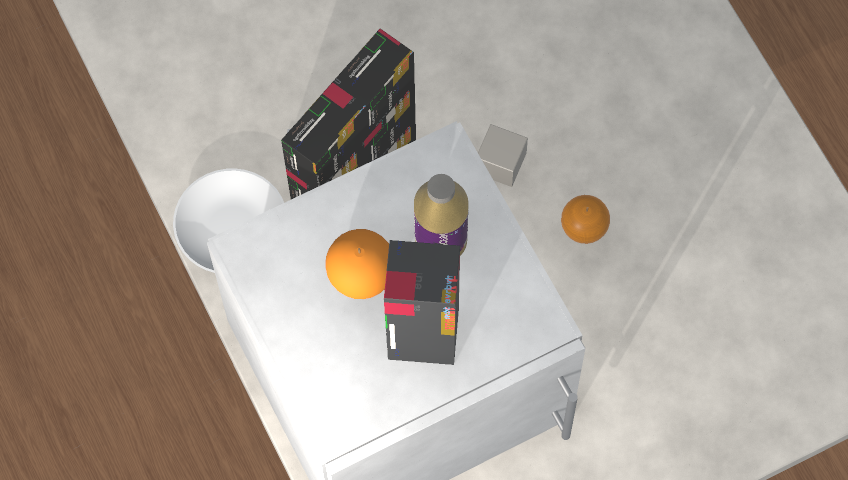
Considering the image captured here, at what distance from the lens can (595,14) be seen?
2973 millimetres

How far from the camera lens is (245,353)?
2.782 metres

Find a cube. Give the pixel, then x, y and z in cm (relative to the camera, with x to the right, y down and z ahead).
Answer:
(503, 154), at (10.2, -10.9, 284.3)

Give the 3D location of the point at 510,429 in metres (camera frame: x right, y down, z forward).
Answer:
(0.104, 0.227, 2.669)

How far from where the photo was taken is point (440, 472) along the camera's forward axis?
2.685 m

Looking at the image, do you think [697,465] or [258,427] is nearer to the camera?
[697,465]

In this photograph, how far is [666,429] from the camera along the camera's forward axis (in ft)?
9.059

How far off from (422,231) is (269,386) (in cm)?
31.5

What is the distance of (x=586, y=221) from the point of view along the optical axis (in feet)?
9.200

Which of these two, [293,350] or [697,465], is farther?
[697,465]

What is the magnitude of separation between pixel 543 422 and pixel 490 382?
236 millimetres

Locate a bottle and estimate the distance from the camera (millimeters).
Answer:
(441,212), 2436 millimeters

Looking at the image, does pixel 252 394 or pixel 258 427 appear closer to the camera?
pixel 252 394

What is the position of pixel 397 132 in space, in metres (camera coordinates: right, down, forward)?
(-0.033, -0.134, 2.773)

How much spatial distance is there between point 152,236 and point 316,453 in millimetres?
1398

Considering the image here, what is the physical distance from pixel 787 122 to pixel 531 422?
1.829 ft

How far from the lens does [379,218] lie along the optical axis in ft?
8.442

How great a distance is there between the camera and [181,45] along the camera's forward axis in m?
2.960

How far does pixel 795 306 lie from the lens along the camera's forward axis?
9.250 feet
